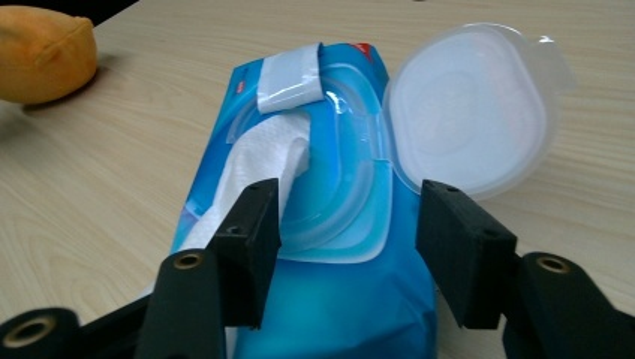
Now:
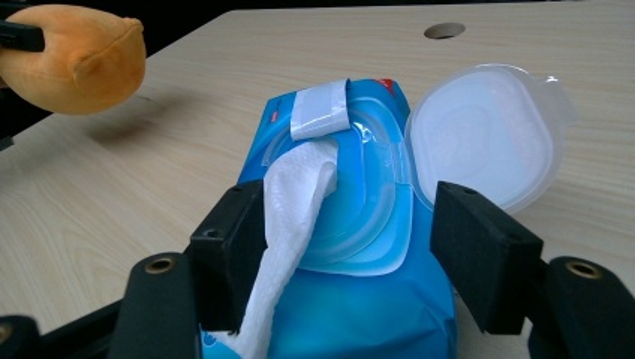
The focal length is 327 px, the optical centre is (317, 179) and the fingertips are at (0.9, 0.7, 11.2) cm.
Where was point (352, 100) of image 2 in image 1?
[325, 68]
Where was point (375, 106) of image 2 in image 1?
[350, 74]
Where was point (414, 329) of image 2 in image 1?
[392, 325]
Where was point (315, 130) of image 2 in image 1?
[285, 102]
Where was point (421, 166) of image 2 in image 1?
[401, 141]
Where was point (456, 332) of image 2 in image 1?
[435, 326]
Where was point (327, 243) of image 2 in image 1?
[299, 227]
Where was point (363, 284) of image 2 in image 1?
[339, 274]
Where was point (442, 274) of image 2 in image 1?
[424, 268]
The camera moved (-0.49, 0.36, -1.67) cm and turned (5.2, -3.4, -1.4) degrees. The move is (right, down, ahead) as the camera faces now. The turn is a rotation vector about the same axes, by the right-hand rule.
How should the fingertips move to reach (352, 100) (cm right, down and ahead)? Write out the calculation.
Same point in image 1: (325, 68)
Lens distortion: small
Without the rotation = (325, 68) rotated by (-5.2, 3.4, 1.4) degrees = (346, 100)
Shift in x = 346 − 352 = -6 px, too small to triangulate
Estimated depth ≈ 20.7 cm
Right of the camera = (x − centre x) × depth / focal length = (352 − 317) × 20.7 / 327 = 2.2 cm
Down from the camera = (y − centre y) × depth / focal length = (100 − 179) × 20.7 / 327 = -5.0 cm
Offset = (right, down, depth) − fingertips = (2.2, -5.0, 20.7) − (0.9, 0.7, 11.2) = (1.3, -5.7, 9.5) cm
Between the fingers? no
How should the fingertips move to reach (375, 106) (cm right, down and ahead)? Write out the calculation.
Same point in image 1: (350, 74)
Lens distortion: small
Without the rotation = (350, 74) rotated by (-5.2, 3.4, 1.4) degrees = (371, 106)
Shift in x = 371 − 375 = -4 px, too small to triangulate
Estimated depth ≈ 20.2 cm
Right of the camera = (x − centre x) × depth / focal length = (375 − 317) × 20.2 / 327 = 3.6 cm
Down from the camera = (y − centre y) × depth / focal length = (106 − 179) × 20.2 / 327 = -4.5 cm
Offset = (right, down, depth) − fingertips = (3.6, -4.5, 20.2) − (0.9, 0.7, 11.2) = (2.7, -5.2, 9.0) cm
Between the fingers? no
